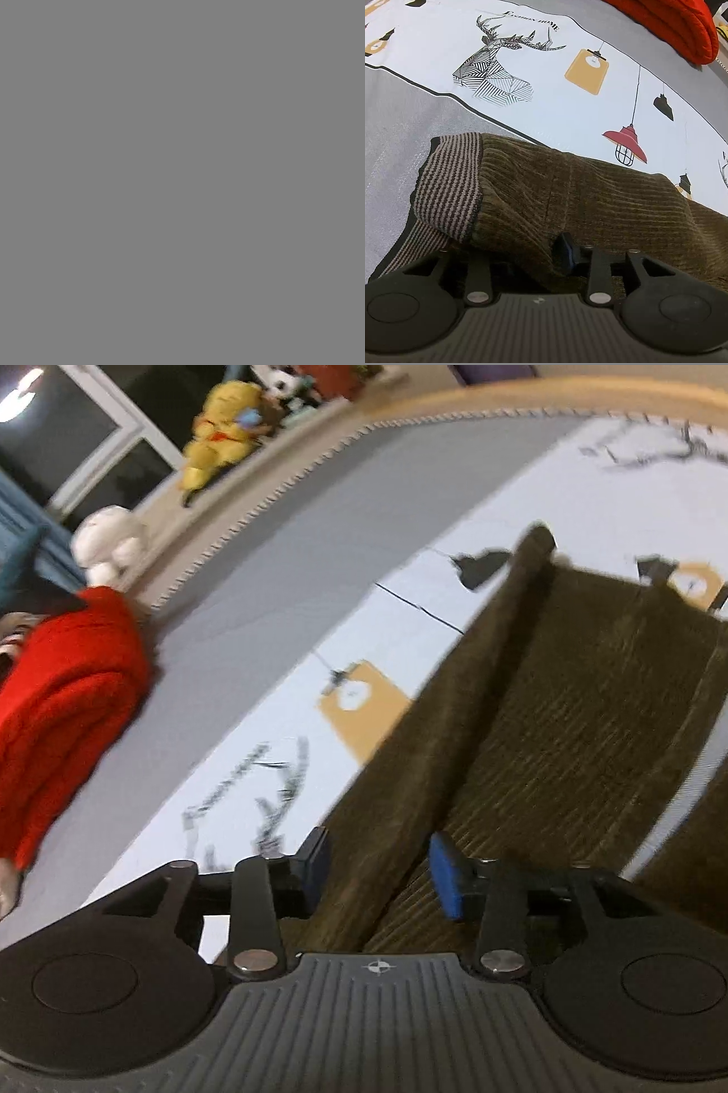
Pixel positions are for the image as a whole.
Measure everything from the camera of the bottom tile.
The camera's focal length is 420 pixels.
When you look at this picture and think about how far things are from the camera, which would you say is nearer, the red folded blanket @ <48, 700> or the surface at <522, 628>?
the surface at <522, 628>
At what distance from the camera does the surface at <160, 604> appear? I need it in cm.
105.9 cm
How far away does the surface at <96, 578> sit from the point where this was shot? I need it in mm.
977 mm
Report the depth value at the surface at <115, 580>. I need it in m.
0.993 m
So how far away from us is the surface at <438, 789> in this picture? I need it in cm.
23.8 cm
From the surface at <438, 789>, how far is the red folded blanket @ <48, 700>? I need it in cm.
65.9 cm
